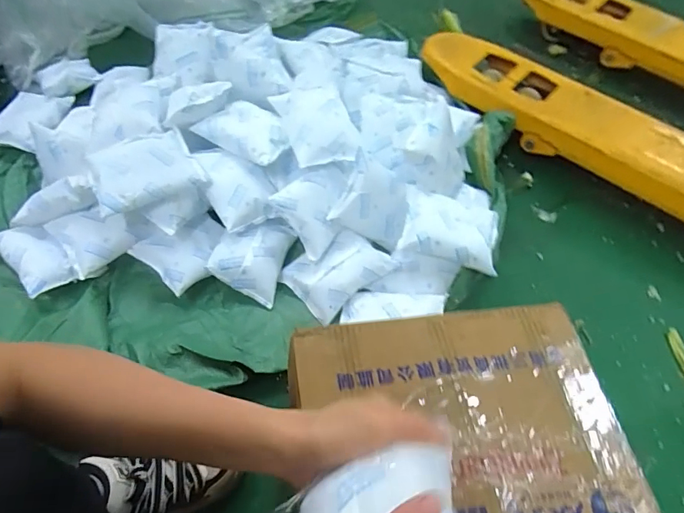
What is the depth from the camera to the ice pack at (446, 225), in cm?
67.8
